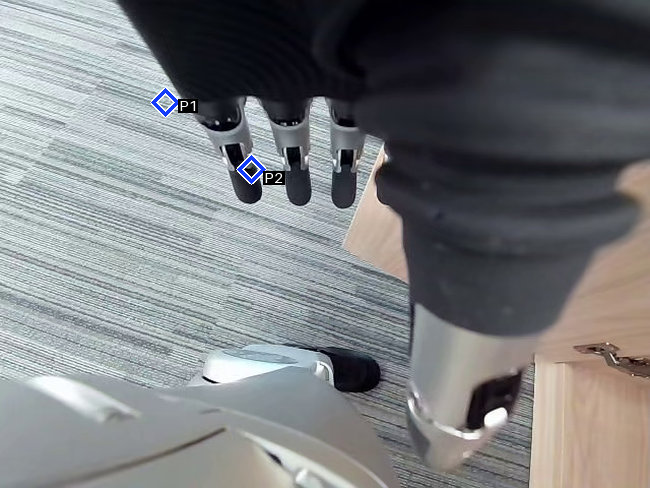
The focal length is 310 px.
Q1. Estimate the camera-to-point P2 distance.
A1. Around 0.166 meters.

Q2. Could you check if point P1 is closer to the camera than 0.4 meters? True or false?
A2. False.

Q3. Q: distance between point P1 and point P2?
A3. Around 0.720 meters.

